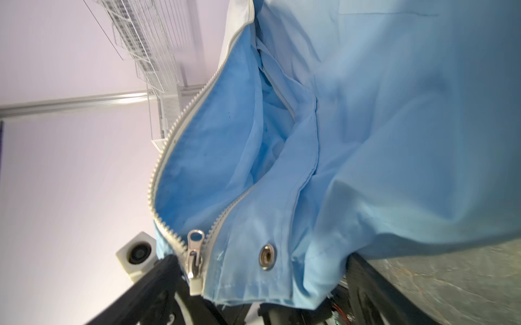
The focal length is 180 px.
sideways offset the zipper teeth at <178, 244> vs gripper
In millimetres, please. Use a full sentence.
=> The TCP must translate sideways to align with the zipper teeth at <178, 244>, by 46 mm to the left.
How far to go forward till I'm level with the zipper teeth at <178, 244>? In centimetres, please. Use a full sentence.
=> For the fingertips to be even with the zipper teeth at <178, 244>, the arm must advance 0.8 cm.
